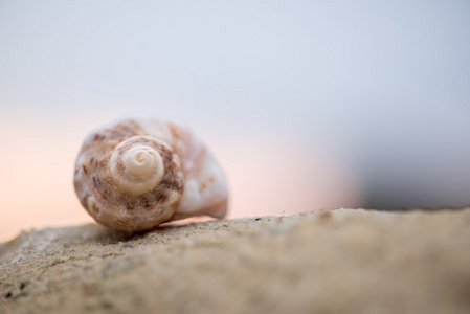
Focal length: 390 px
<question>Tell me how wide the seashell @ x=148, y=174 is.</question>
<answer>Just about 28 millimetres.</answer>
